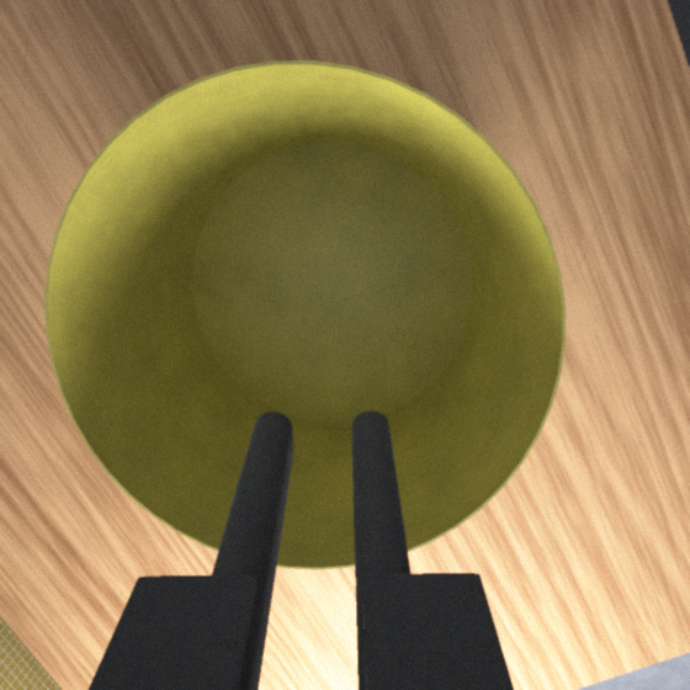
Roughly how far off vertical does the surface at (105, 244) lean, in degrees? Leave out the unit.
0
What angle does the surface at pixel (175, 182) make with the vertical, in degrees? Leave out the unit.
0
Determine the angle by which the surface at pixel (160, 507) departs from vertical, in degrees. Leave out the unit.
0
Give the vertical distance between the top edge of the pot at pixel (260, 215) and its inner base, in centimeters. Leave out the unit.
16.2
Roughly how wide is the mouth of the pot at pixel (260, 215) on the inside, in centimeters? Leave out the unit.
21.4
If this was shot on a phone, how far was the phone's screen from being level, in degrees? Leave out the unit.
15
